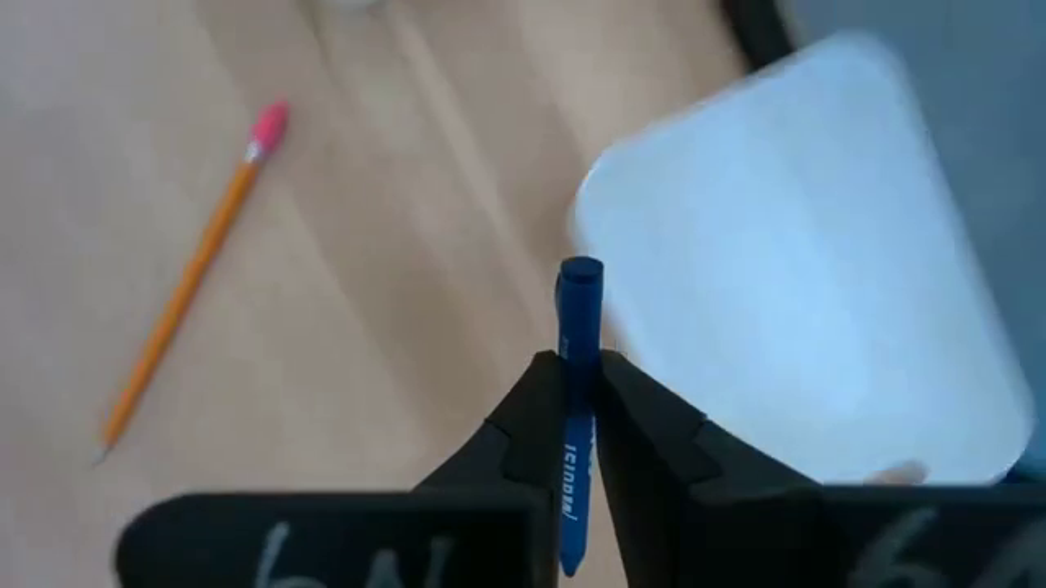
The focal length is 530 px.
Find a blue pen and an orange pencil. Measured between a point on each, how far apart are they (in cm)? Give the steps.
Blue pen: at (579, 285), depth ≈ 9.1 cm
Orange pencil: at (267, 133), depth ≈ 25.7 cm
Difference across the image ≈ 15.5 cm
Depth difference = 25.7 - 9.1 = 16.6 cm
Total distance = √(difference across the image² + depth difference²) = √(15.5² + 16.6²) = 22.7 cm
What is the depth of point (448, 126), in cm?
26.9
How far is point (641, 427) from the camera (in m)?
0.076
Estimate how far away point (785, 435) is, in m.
0.291
